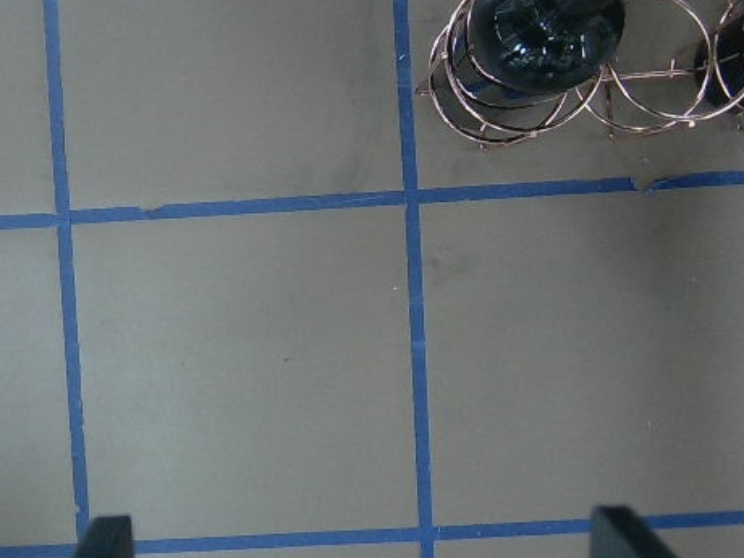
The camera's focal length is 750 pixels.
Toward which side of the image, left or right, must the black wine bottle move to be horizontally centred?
left
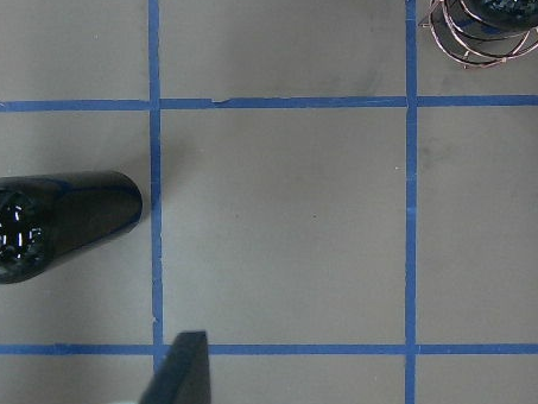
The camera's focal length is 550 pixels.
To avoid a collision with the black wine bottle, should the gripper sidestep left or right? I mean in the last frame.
right
